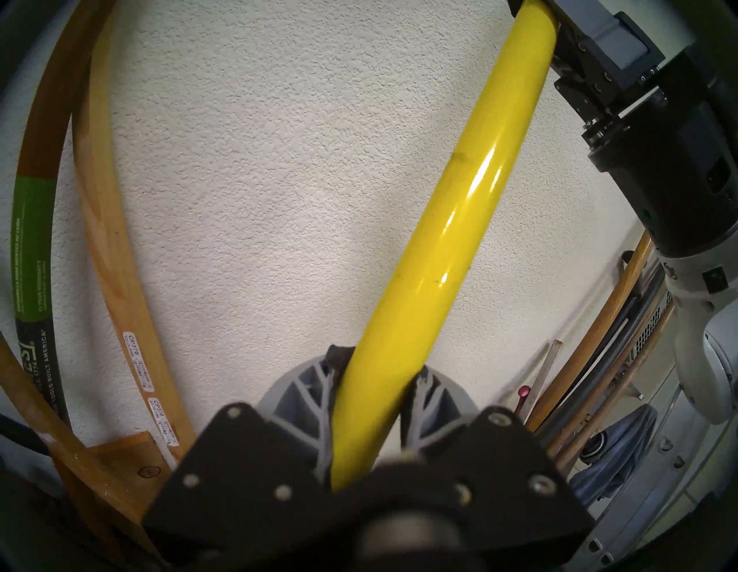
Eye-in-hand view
Taking depth into account, what's the distance between the spot at (290,144) and the spot at (547,496)? Give it in mm.
Just about 259 mm.
What distance separates the spot at (559,360) from the camera? Give it in mm.
Roughly 665 mm from the viewpoint.
which is deeper the spot at (167,338) or the spot at (547,496)
The spot at (167,338) is further away.
I'd like the distance from the camera to the spot at (216,252). Give it in mm.
Somewhere near 240 mm.
From the camera's point of view, which is nearer: the spot at (578,68) or the spot at (290,144)?
Closer: the spot at (578,68)
